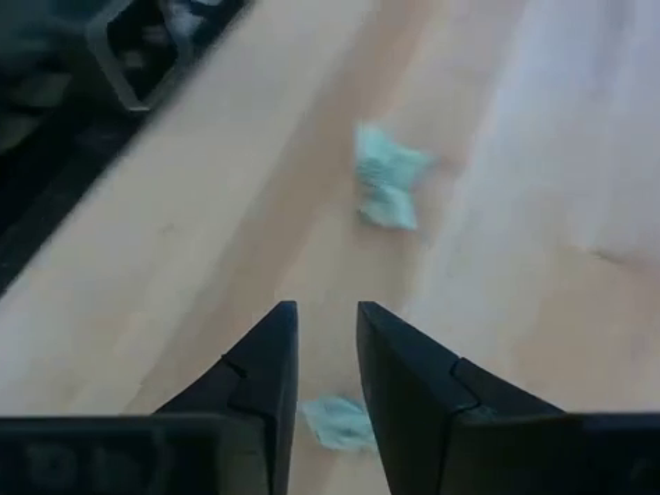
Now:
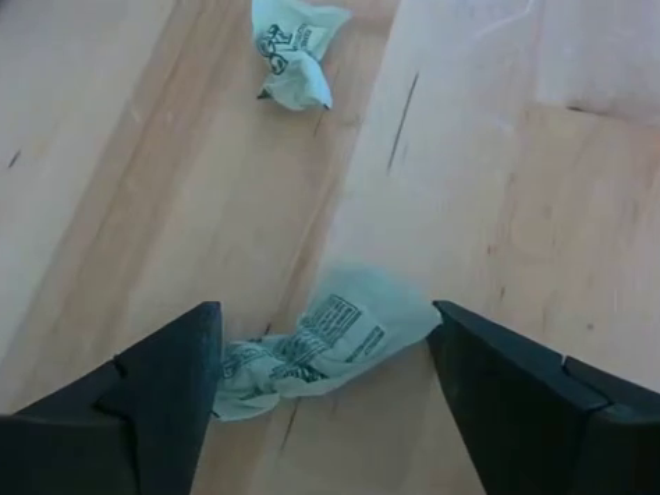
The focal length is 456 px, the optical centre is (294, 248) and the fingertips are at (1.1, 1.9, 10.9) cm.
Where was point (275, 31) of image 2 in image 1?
[372, 163]
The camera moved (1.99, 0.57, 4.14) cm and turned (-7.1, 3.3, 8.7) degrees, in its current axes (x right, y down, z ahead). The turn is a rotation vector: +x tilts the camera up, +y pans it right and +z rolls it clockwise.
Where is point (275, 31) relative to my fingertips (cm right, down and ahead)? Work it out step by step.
Same point in image 1: (372, 163)
Lens distortion: small
With the camera's turn undone = (372, 163) rotated by (7.1, -3.3, -8.7) degrees = (329, 95)
Disparity in y = 95 - 31 = 64 px
Pixels from centre = 95 - 248 = -153 px
Depth = (focal length × move down - pixels from centre × move ahead) / disparity = (456 × 0.57 - (-153) × 4.14) / 64 = (259.92 - (-633.42)) / 64 = 893.34 / 64 = 14.0 cm
Right of the camera = (x - centre x) × depth / focal length = (275 - 294) × 14.0 / 456 = -0.6 cm
Down from the camera = (y - centre y) × depth / focal length = (31 - 248) × 14.0 / 456 = -6.7 cm
Offset = (right, down, depth) - fingertips = (-0.6, -6.7, 14.0) - (1.1, 1.9, 10.9) = (-1.7, -8.6, 3.1) cm
If I closed now, would that point be between the fingertips? no
